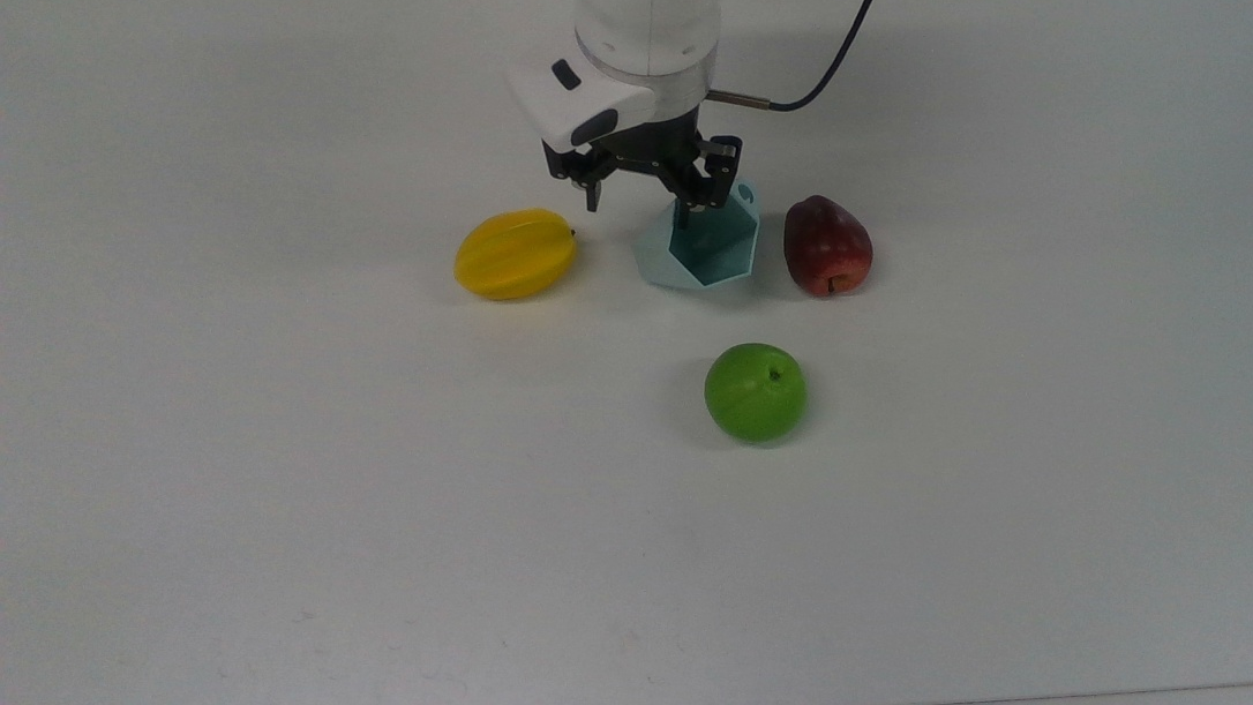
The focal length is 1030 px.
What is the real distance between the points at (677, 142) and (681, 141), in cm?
0.3
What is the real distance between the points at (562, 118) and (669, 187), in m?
0.16
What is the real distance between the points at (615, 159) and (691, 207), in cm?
8.0
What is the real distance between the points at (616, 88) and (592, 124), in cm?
2.6
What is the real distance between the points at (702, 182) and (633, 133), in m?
0.12
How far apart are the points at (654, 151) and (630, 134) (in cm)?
2.4
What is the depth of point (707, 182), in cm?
77.6
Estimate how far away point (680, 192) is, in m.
0.76
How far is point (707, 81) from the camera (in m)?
0.65
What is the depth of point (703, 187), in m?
0.78
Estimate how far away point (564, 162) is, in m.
0.75
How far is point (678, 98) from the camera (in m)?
0.63
